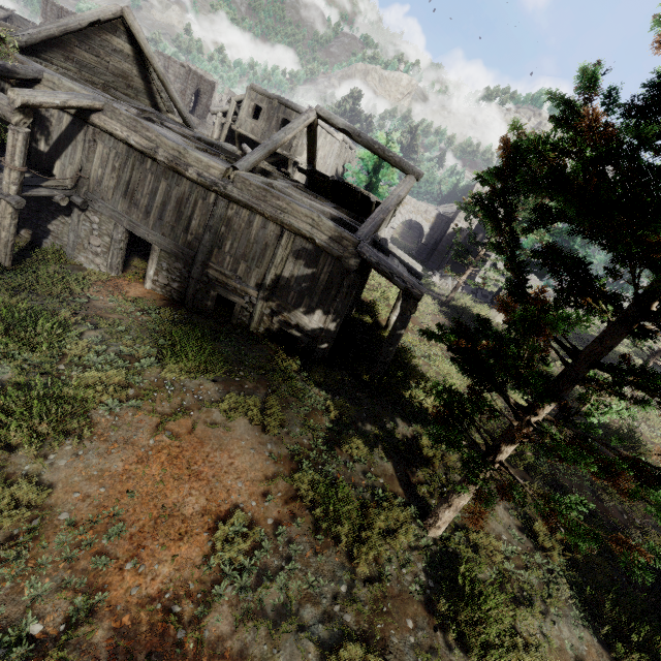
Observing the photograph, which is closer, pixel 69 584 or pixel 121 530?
pixel 69 584

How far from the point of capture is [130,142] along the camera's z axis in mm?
10344

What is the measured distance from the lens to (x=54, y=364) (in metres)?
6.77

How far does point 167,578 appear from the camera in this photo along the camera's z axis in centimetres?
485

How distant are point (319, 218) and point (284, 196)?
125 centimetres

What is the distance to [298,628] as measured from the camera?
482 centimetres

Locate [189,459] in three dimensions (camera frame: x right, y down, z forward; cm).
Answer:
(-268, 245, 629)

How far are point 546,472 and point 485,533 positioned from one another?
13.8 feet

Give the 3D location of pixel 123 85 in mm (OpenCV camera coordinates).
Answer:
(-9707, -11498, 15492)

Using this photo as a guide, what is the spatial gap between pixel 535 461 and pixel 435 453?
4.15 m

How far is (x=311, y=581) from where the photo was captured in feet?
17.7

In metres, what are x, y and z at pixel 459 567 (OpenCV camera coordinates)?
(2.39, 4.40, 6.14)

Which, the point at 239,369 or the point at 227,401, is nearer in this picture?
the point at 227,401

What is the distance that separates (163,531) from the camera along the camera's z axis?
5281 millimetres

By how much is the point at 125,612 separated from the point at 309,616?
254cm

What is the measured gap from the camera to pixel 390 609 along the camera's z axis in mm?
5414

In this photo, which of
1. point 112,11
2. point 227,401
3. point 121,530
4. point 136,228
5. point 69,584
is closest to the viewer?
point 69,584

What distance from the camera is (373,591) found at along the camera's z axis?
220 inches

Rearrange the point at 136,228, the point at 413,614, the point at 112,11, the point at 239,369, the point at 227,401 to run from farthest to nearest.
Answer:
the point at 112,11
the point at 136,228
the point at 239,369
the point at 227,401
the point at 413,614

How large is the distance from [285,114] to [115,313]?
20189mm

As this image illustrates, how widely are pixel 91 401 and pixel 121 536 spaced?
8.03 ft

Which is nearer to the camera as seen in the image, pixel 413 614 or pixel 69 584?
pixel 69 584

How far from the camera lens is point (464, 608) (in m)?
5.58
